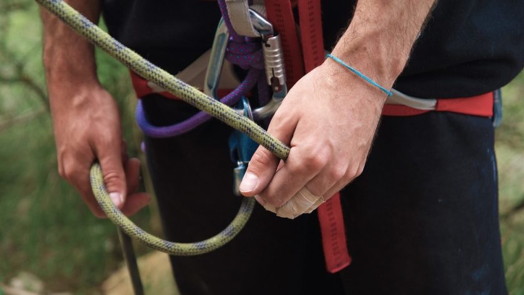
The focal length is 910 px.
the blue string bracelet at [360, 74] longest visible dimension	6.5 cm
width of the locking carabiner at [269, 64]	8.3 cm
